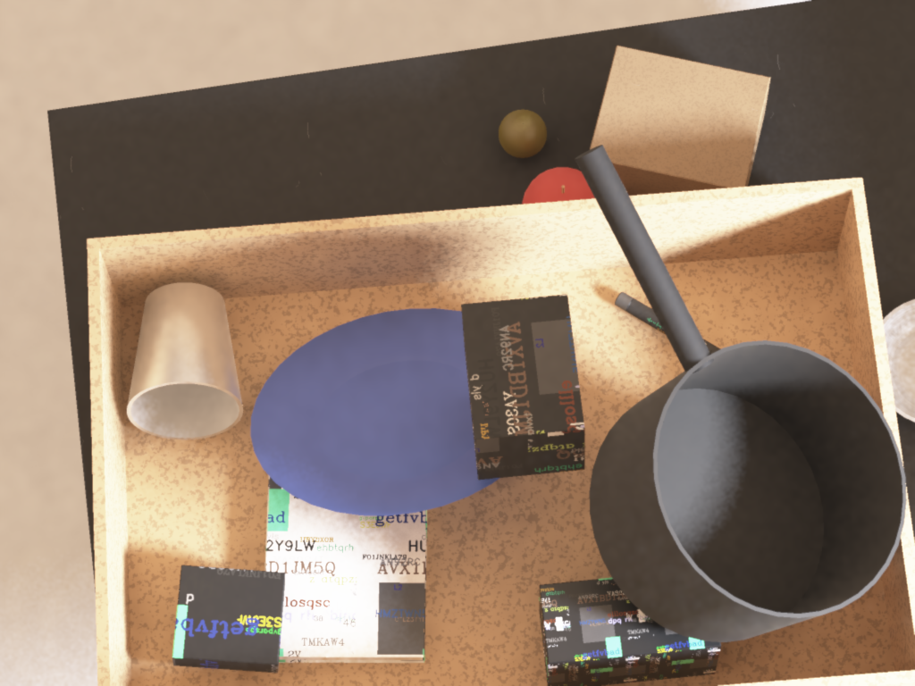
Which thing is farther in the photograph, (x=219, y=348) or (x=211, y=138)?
(x=211, y=138)

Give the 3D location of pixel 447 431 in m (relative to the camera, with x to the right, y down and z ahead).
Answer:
(-0.008, 0.068, 2.093)

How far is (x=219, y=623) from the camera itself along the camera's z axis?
80.74 inches

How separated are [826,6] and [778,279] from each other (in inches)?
10.05

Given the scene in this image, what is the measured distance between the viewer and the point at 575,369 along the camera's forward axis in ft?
6.578

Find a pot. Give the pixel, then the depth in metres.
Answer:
[739,472], 2.025 metres

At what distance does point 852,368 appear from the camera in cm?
216.3

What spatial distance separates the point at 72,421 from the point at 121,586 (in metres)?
1.085

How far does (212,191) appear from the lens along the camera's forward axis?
2.242 m

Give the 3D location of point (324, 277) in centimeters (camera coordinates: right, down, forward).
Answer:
(-10.6, -5.3, 217.7)

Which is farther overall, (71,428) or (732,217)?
(71,428)

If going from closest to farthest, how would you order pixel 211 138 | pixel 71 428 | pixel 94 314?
pixel 94 314, pixel 211 138, pixel 71 428

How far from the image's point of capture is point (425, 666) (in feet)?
6.833

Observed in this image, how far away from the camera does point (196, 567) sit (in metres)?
2.065

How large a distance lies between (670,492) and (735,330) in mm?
226

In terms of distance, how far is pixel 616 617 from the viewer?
2.009 metres

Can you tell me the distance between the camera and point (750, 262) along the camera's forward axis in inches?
86.62

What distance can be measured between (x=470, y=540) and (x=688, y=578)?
0.928 feet
